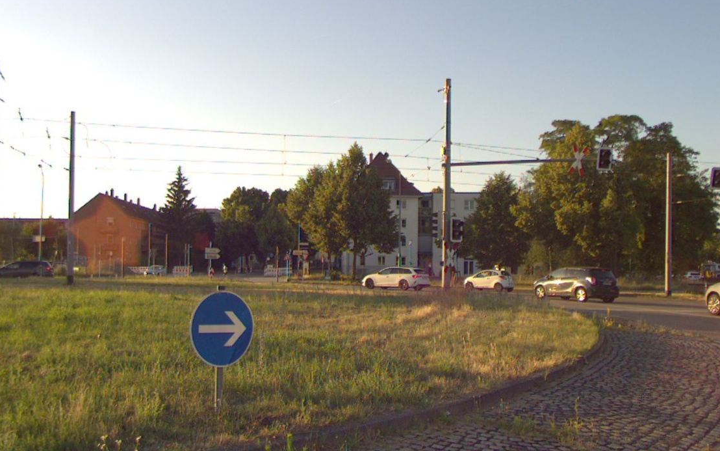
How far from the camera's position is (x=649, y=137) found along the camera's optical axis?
53.8m

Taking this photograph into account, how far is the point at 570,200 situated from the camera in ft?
153

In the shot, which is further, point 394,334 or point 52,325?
point 394,334

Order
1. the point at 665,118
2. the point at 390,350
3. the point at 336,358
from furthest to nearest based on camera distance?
the point at 665,118 > the point at 390,350 > the point at 336,358

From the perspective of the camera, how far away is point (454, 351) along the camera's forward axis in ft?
28.7

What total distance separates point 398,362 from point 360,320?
441 cm

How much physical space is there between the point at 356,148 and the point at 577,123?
766 inches

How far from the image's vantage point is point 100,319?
32.2ft

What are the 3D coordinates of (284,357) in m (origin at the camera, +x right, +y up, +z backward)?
(-0.86, -1.45, -7.22)

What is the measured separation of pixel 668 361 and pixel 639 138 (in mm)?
49421

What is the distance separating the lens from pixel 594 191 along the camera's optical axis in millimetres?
46240

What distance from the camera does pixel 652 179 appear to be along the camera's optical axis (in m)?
51.3

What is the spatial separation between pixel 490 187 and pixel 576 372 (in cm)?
5487

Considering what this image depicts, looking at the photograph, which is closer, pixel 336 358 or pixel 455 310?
pixel 336 358

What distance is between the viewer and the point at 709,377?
27.2 ft

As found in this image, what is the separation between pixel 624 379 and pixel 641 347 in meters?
3.45

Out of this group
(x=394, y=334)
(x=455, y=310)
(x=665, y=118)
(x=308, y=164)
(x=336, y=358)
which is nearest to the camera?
(x=336, y=358)

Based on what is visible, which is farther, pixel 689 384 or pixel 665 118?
pixel 665 118

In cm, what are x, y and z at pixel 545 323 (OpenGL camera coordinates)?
(352, -183, -1265)

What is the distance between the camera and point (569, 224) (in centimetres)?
5021

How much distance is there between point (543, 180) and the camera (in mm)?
49475

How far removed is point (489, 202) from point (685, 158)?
754 inches

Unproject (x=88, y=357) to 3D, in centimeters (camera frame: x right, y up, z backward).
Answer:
(-294, -137, -663)
